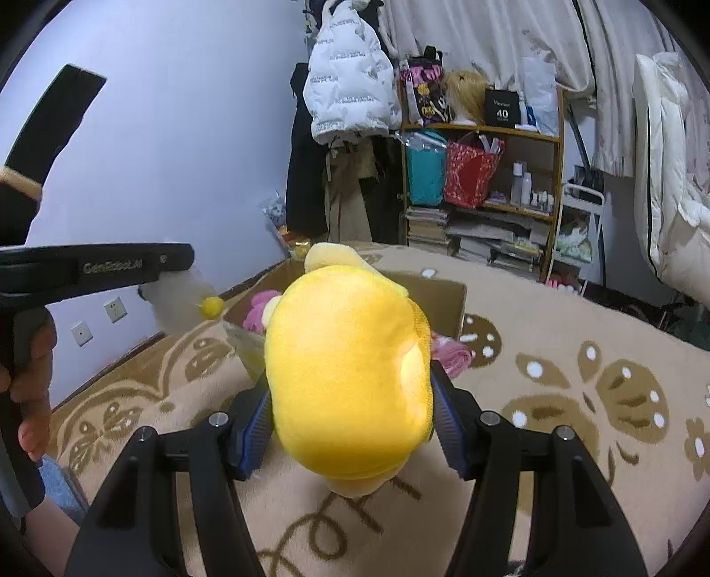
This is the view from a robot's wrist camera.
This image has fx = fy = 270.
How wide do my fingers need to spread to hold the yellow plush at pixel column 348, row 377? No need to be exact. Reply in plain English. Answer: The physical width of the yellow plush at pixel column 348, row 377 comes out to 62 mm.
What's the depth of the yellow plush at pixel column 348, row 377 in this frame? No need to be exact. Reply in plain English. Answer: The yellow plush at pixel column 348, row 377 has a depth from the camera of 89 mm.
